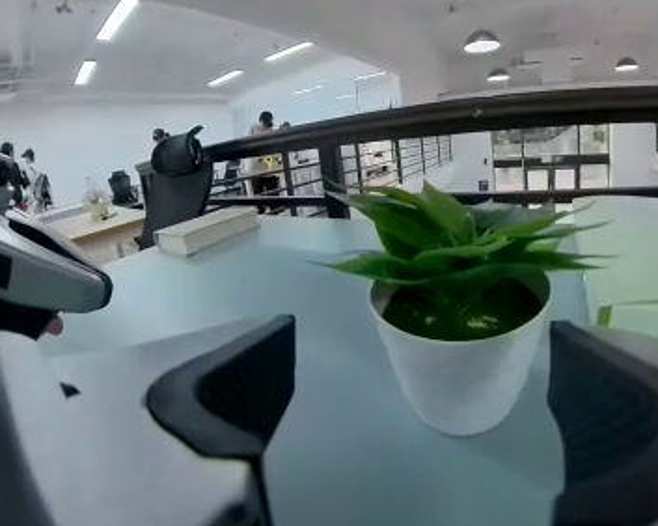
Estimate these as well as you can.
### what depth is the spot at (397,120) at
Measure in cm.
Roughly 58.7 cm from the viewpoint.

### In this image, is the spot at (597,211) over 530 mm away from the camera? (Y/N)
N.

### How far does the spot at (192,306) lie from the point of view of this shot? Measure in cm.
About 41.2 cm.

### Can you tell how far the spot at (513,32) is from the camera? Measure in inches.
Looks like 136.7 in.

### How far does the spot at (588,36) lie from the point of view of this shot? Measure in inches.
The spot at (588,36) sits about 105.1 in away.

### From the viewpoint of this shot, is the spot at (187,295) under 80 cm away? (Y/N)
Y.

